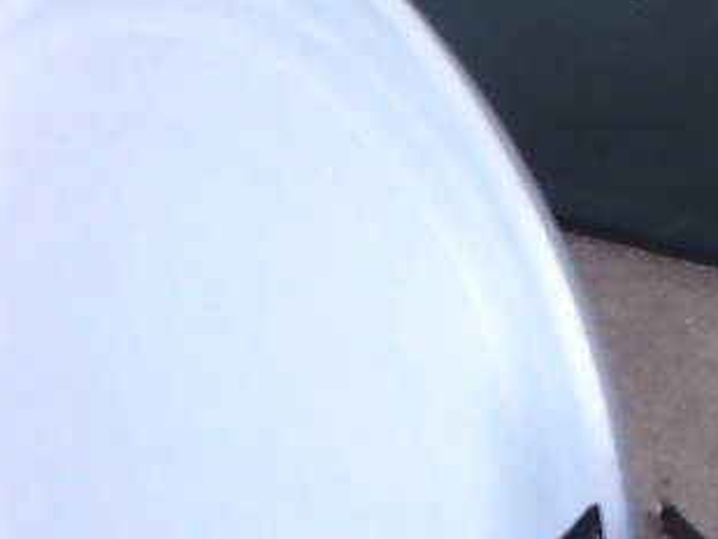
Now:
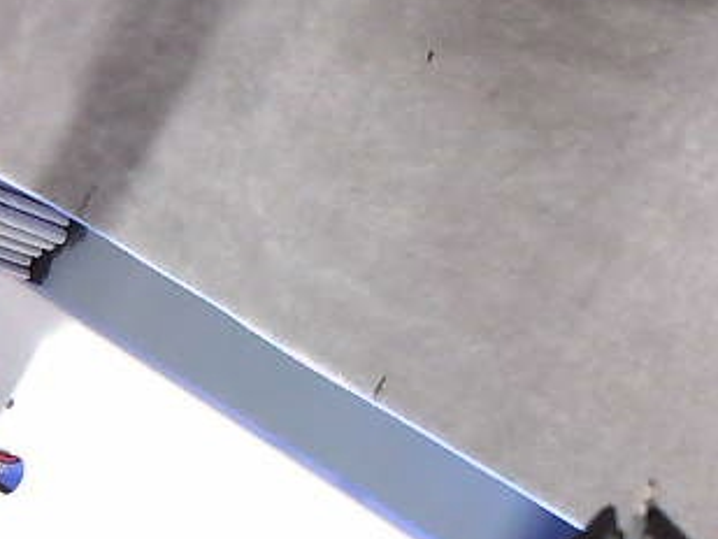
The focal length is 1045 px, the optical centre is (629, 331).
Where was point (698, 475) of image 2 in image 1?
out of view
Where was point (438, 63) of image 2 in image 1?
out of view
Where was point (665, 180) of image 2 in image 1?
hidden
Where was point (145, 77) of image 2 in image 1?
out of view
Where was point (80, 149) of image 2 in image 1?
out of view
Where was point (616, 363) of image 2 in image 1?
out of view
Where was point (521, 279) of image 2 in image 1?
out of view
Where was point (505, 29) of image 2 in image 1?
out of view
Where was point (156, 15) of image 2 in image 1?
out of view
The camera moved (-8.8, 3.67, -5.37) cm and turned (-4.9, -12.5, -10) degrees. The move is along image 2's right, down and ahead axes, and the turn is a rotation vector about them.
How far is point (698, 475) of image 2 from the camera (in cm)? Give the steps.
Same point in image 1: out of view, so can't triangulate
Estimated depth ≈ 39.6 cm
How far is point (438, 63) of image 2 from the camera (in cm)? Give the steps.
Same point in image 1: out of view, so can't triangulate
Estimated depth ≈ 49.4 cm
